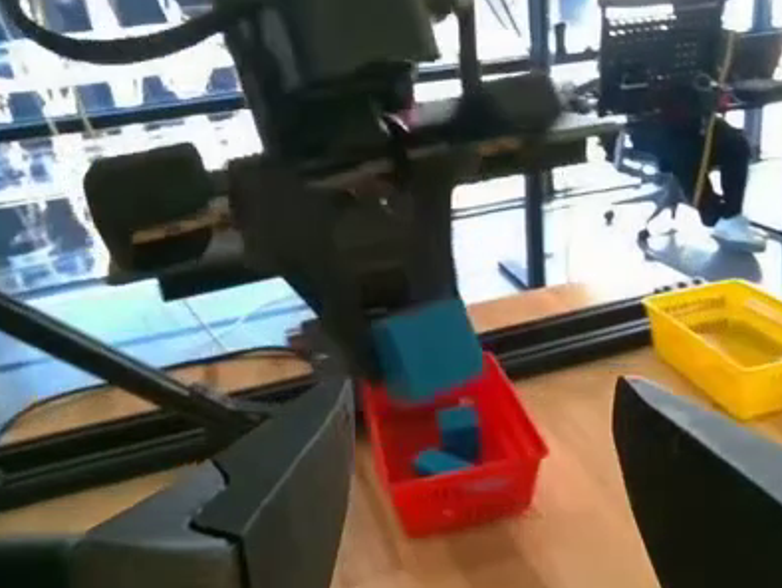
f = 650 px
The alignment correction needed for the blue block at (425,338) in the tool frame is 13 mm left and 52 mm down.
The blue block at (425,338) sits 148 mm from the gripper's fingertips.
